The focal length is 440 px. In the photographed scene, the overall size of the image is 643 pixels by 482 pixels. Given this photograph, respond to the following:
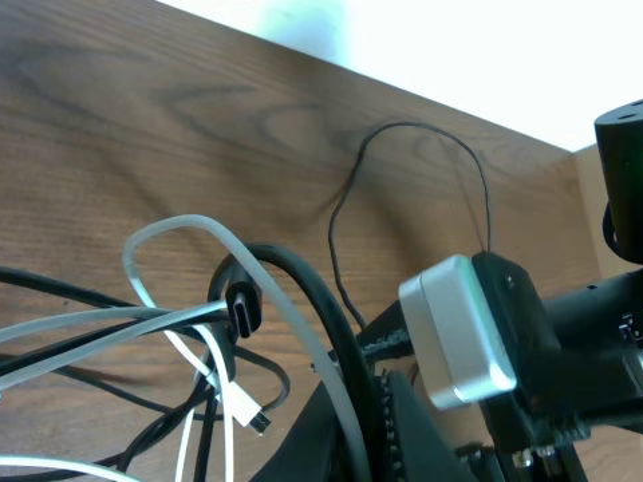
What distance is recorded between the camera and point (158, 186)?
0.39 m

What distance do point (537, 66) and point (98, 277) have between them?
23.76 inches

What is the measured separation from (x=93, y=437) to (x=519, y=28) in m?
0.59

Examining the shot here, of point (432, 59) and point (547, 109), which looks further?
point (547, 109)

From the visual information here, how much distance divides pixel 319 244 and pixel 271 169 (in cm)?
9.3

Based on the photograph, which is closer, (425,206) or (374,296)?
(374,296)

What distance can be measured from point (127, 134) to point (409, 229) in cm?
33.6

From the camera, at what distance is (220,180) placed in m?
0.42

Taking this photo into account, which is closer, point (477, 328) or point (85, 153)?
point (477, 328)

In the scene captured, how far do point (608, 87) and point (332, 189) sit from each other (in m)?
0.53

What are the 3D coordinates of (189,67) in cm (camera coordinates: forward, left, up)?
(42.9, 12.5, 16.6)

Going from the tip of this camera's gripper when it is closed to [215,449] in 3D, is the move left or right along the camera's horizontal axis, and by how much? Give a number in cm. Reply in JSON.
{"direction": "left", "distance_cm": 9.3}

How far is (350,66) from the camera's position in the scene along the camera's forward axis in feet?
1.82

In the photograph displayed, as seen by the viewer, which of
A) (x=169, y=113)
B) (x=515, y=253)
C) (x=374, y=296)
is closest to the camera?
(x=169, y=113)

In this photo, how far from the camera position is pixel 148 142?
38.9 cm

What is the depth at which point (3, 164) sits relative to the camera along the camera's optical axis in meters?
0.33

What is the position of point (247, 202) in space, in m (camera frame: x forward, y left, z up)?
(0.431, 0.071, 0.037)

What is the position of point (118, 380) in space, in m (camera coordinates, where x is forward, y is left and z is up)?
(0.334, 0.148, -0.103)

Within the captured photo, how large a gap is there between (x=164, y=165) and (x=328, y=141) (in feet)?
0.64

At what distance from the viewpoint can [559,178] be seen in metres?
0.87

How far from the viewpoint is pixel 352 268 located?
0.49 metres

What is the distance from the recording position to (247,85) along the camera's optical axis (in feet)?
1.52

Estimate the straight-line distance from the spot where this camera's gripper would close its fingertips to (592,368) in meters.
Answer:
0.11

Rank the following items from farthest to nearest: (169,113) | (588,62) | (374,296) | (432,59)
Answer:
(588,62)
(432,59)
(374,296)
(169,113)

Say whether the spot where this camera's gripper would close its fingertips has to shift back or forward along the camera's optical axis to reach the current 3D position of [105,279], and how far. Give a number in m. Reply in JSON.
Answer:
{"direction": "forward", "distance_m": 0.250}

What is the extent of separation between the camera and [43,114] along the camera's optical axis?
0.35 m

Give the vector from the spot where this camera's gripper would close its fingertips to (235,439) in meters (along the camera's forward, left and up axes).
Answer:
(0.273, 0.079, -0.131)
